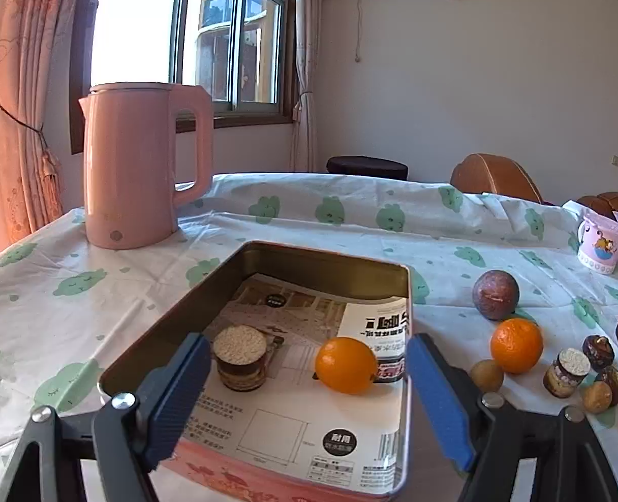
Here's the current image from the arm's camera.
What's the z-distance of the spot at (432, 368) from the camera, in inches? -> The depth is 3.4 in.
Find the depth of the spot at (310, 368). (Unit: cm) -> It's about 20.4 cm away.
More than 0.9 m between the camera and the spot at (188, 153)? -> Yes.
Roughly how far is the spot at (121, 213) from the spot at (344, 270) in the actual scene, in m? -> Best guess: 0.283 m.
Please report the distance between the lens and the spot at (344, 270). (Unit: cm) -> 27.2 cm from the camera.
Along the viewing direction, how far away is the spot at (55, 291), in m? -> I'd estimate 0.248 m.
